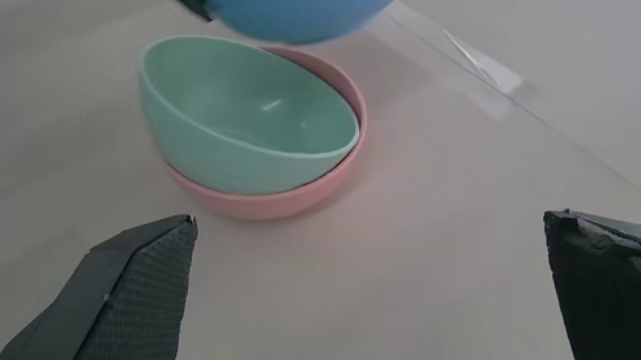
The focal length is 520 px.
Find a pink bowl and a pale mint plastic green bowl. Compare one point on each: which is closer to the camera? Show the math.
Pink bowl: at (276, 205), depth: about 29.6 cm
Pale mint plastic green bowl: at (242, 119), depth: about 35.4 cm
Depths: 29.6 < 35.4
Closer: pink bowl
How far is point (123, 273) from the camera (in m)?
0.071
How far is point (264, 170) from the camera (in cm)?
27.0
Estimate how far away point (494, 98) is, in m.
0.413
